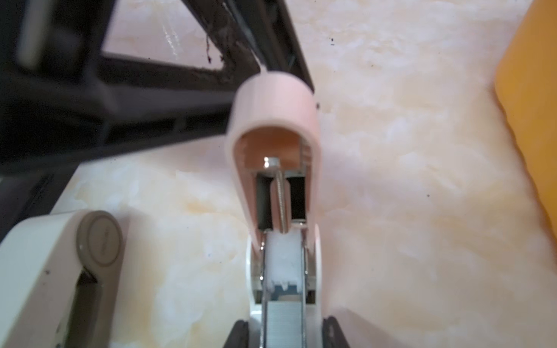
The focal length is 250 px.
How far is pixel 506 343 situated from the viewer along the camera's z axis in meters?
0.089

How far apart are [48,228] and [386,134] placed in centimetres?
16.3

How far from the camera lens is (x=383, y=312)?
0.322 ft

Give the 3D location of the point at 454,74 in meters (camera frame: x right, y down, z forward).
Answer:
(0.117, -0.062, 0.171)

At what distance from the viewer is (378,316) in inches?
3.85

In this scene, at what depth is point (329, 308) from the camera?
0.331ft

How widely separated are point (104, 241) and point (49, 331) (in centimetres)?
3.6

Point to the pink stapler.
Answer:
(281, 237)

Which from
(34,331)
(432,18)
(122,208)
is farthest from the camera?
(432,18)

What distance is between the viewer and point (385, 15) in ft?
0.712

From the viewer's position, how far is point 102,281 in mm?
106

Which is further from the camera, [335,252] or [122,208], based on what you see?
[122,208]

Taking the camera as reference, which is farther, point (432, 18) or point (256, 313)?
point (432, 18)

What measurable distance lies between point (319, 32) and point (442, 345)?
0.207 metres

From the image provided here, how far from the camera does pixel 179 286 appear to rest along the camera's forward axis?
111mm

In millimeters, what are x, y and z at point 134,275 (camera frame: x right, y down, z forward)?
(-66, 44, 115)

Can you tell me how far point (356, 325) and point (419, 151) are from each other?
3.63 inches

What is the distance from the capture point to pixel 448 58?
0.180 meters
